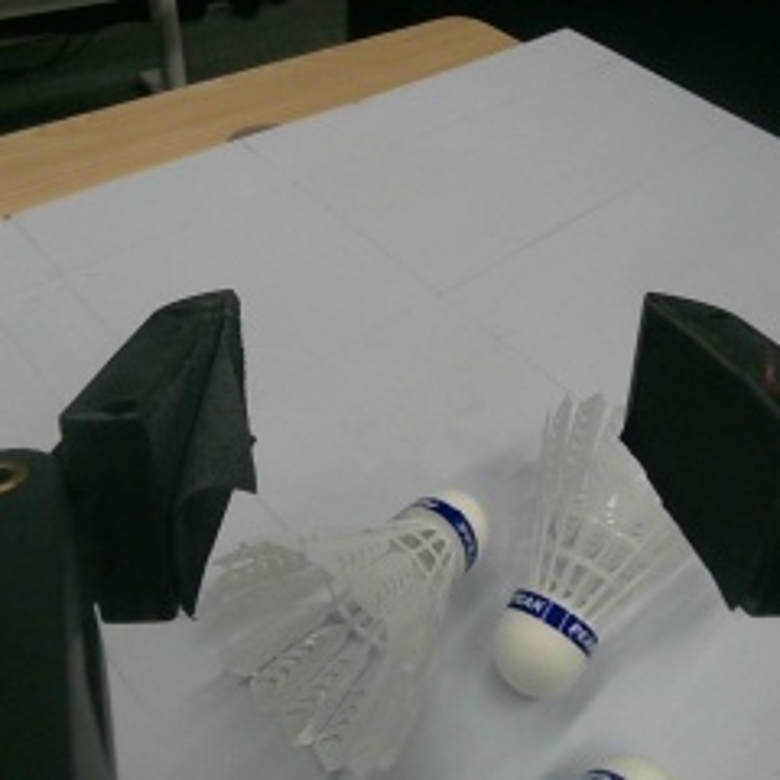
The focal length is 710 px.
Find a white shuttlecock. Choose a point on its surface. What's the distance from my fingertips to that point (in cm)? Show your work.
Where the fingertips would meet: at (435, 360), depth ≈ 10.8 cm
White shuttlecock: at (612, 547), depth ≈ 18.9 cm
Forward = object depth - fingertip depth = 18.9 - 10.8 = 8.1 cm
Right of the fingertips ≈ 5.1 cm
Down from the fingertips ≈ 4.7 cm
Distance = sqrt(forward^2 + right^2 + down^2) = sqrt(8.1^2 + 5.1^2 + 4.7^2) = 10.7 cm
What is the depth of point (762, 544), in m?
0.082
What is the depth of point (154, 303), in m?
0.282
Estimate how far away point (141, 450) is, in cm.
7.4
